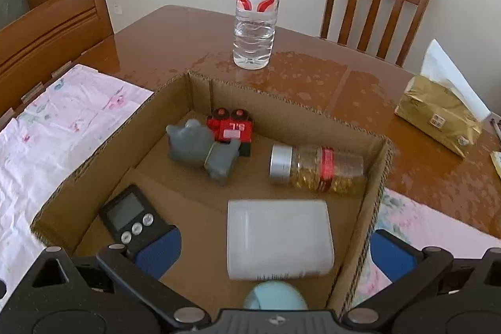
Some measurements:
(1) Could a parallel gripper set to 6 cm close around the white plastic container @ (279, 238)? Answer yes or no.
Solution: no
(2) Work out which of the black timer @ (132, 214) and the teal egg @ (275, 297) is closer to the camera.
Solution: the teal egg
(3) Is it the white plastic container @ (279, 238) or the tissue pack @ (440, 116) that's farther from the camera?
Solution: the tissue pack
